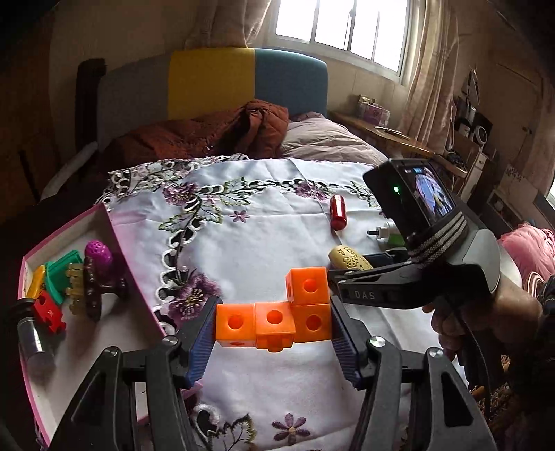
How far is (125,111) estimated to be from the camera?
640 millimetres

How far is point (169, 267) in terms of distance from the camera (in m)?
0.23

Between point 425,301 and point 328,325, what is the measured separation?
73mm

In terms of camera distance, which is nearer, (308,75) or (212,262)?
(212,262)

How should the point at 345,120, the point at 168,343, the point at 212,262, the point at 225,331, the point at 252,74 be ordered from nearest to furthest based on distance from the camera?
1. the point at 168,343
2. the point at 225,331
3. the point at 212,262
4. the point at 252,74
5. the point at 345,120

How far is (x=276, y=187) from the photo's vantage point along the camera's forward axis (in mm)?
378

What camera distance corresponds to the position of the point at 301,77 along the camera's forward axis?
78.2 centimetres

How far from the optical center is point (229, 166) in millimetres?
423

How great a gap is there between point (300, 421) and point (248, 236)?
0.722ft

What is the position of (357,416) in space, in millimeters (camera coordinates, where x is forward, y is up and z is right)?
(127, -150, 73)

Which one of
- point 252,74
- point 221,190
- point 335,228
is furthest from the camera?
point 252,74

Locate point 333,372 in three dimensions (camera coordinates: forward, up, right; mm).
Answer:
(160, -117, 55)

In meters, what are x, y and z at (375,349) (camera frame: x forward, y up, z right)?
(0.068, -0.041, 0.040)

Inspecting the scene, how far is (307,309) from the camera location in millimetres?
106

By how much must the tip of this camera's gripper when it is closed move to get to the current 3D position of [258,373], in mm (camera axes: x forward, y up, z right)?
(25, -75, -11)

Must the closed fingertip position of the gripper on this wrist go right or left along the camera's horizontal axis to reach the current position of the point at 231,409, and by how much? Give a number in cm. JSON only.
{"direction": "left", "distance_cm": 3.2}

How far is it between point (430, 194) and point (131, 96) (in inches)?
42.08

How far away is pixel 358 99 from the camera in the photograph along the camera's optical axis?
45.79 inches

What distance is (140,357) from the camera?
6.5cm

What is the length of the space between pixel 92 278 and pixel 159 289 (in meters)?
0.08

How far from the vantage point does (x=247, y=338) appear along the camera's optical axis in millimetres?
97

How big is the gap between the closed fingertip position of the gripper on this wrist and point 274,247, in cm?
14.1

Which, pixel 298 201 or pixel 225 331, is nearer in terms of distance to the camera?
pixel 225 331

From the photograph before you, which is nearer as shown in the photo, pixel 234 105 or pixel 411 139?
pixel 234 105

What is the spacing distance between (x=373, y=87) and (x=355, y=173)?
4.113 ft

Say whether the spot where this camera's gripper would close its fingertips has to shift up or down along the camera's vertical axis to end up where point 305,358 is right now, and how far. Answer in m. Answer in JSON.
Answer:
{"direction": "down", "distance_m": 0.069}

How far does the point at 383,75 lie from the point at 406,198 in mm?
1697
